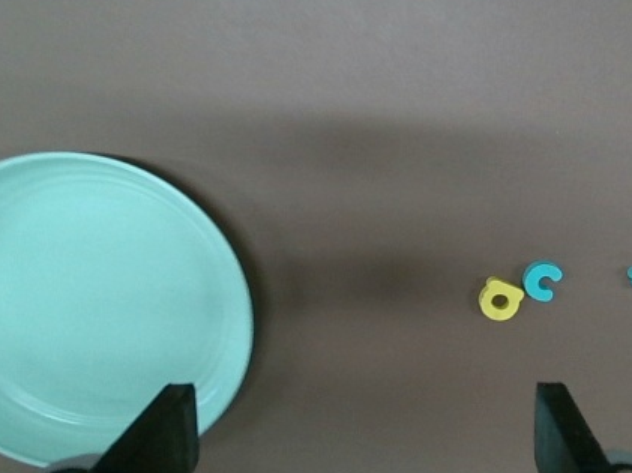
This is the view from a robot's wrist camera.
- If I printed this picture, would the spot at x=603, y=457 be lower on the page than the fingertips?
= yes
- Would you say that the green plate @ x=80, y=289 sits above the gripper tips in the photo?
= yes
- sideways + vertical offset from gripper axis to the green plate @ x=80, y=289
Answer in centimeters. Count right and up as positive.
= -18.7, -2.3
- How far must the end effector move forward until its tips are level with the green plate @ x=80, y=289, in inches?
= 7.3
